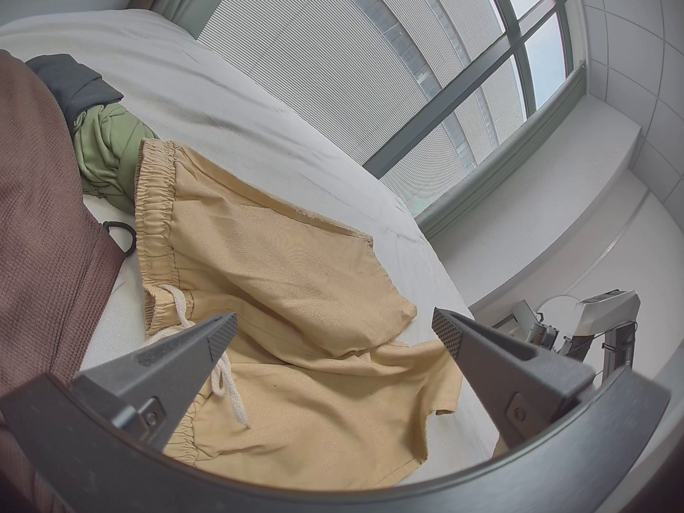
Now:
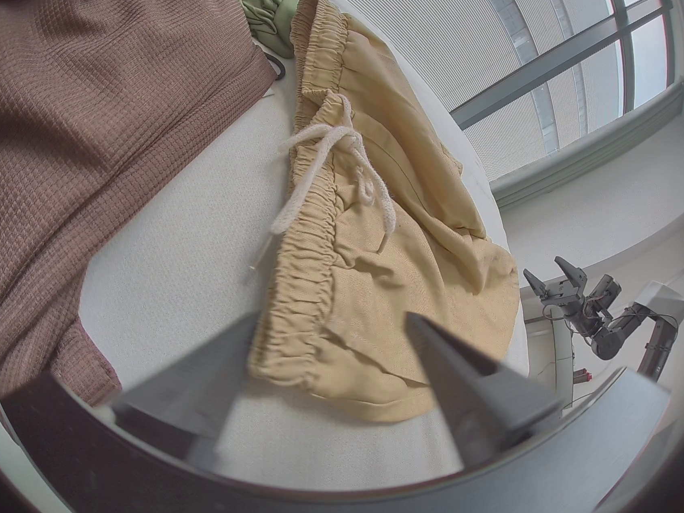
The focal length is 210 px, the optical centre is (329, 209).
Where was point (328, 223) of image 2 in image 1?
[186, 426]
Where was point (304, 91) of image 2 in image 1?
[144, 284]
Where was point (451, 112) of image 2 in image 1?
[367, 162]
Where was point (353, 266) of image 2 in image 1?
[217, 455]
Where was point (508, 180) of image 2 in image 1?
[434, 210]
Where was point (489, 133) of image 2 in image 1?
[406, 175]
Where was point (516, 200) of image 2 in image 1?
[446, 225]
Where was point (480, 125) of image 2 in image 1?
[399, 166]
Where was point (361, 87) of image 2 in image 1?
[195, 271]
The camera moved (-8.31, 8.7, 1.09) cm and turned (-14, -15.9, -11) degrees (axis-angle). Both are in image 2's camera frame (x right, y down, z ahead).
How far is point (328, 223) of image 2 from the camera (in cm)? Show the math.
In image 1: (186, 426)
Lens distortion: too large to triangulate
Estimated depth ≈ 11.6 cm
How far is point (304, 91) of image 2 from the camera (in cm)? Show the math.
In image 1: (144, 284)
Lens distortion: too large to triangulate
Estimated depth ≈ 14.4 cm
